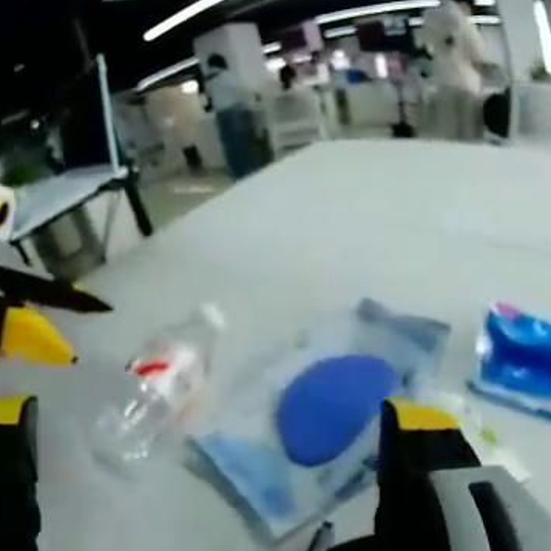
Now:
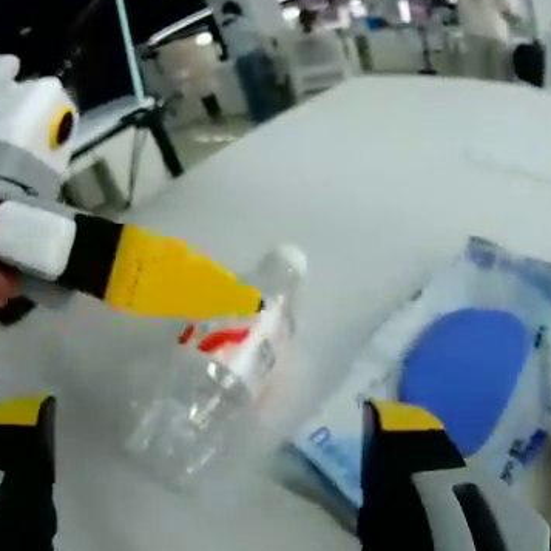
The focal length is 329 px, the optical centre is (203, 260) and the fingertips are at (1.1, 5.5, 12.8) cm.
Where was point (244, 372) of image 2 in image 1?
[166, 392]
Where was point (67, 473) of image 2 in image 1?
[46, 466]
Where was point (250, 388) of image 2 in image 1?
[171, 403]
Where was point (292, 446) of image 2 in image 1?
[193, 443]
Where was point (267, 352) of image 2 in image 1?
[182, 380]
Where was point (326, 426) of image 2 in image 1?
[219, 432]
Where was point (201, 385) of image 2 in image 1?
[136, 398]
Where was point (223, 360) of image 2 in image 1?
[151, 383]
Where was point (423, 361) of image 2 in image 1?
[298, 394]
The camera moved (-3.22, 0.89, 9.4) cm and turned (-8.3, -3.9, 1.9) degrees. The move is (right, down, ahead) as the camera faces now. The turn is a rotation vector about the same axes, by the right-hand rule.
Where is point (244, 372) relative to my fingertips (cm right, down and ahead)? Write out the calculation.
Same point in image 1: (166, 392)
Lens distortion: too large to triangulate
Depth by eye ≈ 16.3 cm
Right of the camera ≈ 2.1 cm
Down from the camera ≈ 5.9 cm
From the fingertips = (right, down, depth) − fingertips = (2.1, 5.9, 16.3) − (1.1, 5.5, 12.8) = (1.0, 0.4, 3.5) cm
Between the fingers? no
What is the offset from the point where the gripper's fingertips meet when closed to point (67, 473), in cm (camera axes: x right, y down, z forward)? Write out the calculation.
Same point in image 1: (46, 466)
Lens distortion: too large to triangulate
Depth by eye ≈ 18.2 cm
Right of the camera ≈ -9.7 cm
Down from the camera ≈ 15.1 cm
From the fingertips = (right, down, depth) − fingertips = (-9.7, 15.1, 18.2) − (1.1, 5.5, 12.8) = (-10.8, 9.6, 5.4) cm
Between the fingers? no
